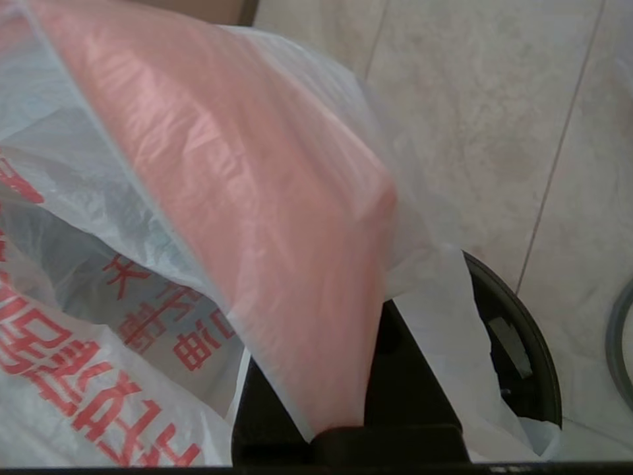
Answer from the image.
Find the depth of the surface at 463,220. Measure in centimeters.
60.5 centimeters.
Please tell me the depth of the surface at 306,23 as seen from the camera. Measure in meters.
0.807 meters.
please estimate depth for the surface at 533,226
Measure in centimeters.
55.9 centimeters.
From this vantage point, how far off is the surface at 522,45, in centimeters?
62.1 centimeters.
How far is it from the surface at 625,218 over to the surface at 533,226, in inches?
3.6 inches.
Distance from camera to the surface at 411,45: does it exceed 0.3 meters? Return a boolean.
True
